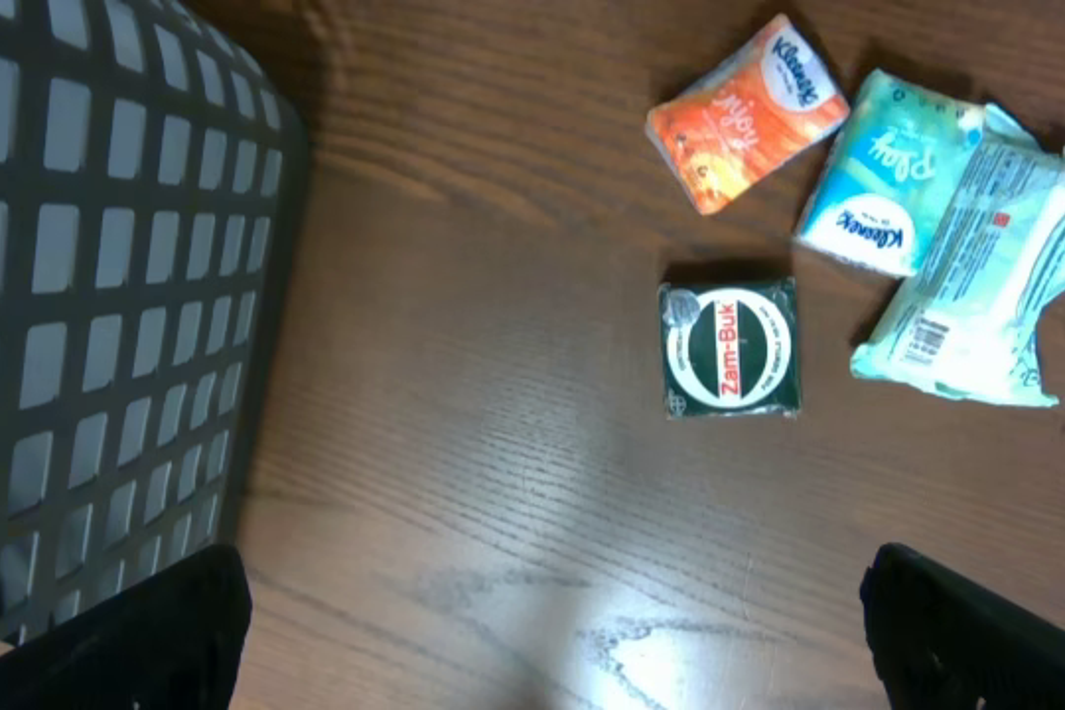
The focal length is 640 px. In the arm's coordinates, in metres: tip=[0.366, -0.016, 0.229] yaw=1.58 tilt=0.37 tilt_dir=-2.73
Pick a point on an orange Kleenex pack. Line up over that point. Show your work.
Orange Kleenex pack: at (766, 105)
Where the gripper would land: (618, 366)
Offset right in the picture ≈ 0.061 m
Offset up in the picture ≈ 0.117 m
Picture right, in the arm's axes = (cos(yaw), sin(yaw)) = (cos(1.58), sin(1.58)) = (-0.009, 1.000)
Picture up, in the arm's axes = (-sin(yaw), cos(yaw)) = (-1.000, -0.009)
Move = offset right × picture right + offset up × picture up = 0.061 × (-0.009, 1.000) + 0.117 × (-1.000, -0.009) = (-0.118, 0.060) m
Goal = tip + move = (0.366, -0.016) + (-0.118, 0.060) = (0.248, 0.044) m
Distance to move = √((-0.118)² + 0.060²) = 0.132 m
Lined up before moving (within 0.02 m)? 0.132 ≥ 0.02, so no
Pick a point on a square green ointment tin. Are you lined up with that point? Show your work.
Square green ointment tin: at (730, 324)
Where the gripper would land: (618, 366)
Offset right in the picture ≈ 0.051 m
Offset up in the picture ≈ 0.025 m
Picture right, in the arm's axes = (cos(yaw), sin(yaw)) = (cos(1.58), sin(1.58)) = (-0.009, 1.000)
Picture up, in the arm's axes = (-sin(yaw), cos(yaw)) = (-1.000, -0.009)
Move = offset right × picture right + offset up × picture up = 0.051 × (-0.009, 1.000) + 0.025 × (-1.000, -0.009) = (-0.025, 0.051) m
Goal = tip + move = (0.366, -0.016) + (-0.025, 0.051) = (0.341, 0.035) m
Distance to move = √((-0.025)² + 0.051²) = 0.057 m
Lined up (within 0.02 m)? 0.057 ≥ 0.02, so no
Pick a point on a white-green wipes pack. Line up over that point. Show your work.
White-green wipes pack: at (1042, 215)
Where the gripper would land: (618, 366)
Offset right in the picture ≈ 0.169 m
Offset up in the picture ≈ 0.071 m
Picture right, in the arm's axes = (cos(yaw), sin(yaw)) = (cos(1.58), sin(1.58)) = (-0.009, 1.000)
Picture up, in the arm's axes = (-sin(yaw), cos(yaw)) = (-1.000, -0.009)
Move = offset right × picture right + offset up × picture up = 0.169 × (-0.009, 1.000) + 0.071 × (-1.000, -0.009) = (-0.073, 0.168) m
Goal = tip + move = (0.366, -0.016) + (-0.073, 0.168) = (0.293, 0.152) m
Distance to move = √((-0.073)² + 0.168²) = 0.183 m
Lined up before moving (within 0.02 m)? 0.183 ≥ 0.02, so no
